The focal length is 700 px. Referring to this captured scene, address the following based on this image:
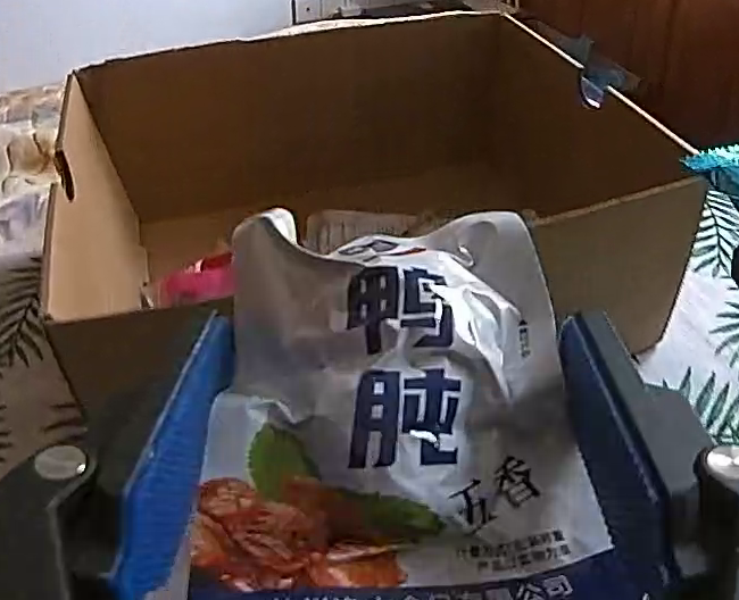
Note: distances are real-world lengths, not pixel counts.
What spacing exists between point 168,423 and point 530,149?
0.417 meters

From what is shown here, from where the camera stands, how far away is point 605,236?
0.978 feet

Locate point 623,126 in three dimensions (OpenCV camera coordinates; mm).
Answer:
(142, -93, 362)

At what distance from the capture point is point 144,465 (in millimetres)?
82

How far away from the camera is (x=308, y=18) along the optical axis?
208.5 cm

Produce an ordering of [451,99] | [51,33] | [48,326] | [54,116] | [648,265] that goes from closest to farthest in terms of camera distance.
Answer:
[48,326], [648,265], [451,99], [54,116], [51,33]

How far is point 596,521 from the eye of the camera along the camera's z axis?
104 mm

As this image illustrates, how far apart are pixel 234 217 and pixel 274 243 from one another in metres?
0.371

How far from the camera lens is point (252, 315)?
0.403ft

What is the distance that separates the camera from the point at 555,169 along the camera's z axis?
0.442m

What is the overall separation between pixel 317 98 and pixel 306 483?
393mm

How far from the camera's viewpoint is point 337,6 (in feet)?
6.865

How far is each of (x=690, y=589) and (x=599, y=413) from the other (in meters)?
0.034

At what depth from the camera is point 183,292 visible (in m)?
0.369

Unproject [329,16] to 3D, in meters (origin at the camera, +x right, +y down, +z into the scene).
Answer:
(-0.136, -0.900, 2.103)

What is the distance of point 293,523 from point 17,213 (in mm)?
963

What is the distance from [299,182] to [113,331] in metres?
0.276

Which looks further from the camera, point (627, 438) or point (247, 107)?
point (247, 107)

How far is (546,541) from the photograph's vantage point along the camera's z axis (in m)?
0.102

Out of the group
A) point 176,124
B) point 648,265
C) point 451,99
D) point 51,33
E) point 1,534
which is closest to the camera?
point 1,534

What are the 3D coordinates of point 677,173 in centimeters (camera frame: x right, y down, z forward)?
(15.7, -6.0, 32.9)

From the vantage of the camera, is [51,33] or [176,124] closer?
[176,124]

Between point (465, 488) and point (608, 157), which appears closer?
point (465, 488)
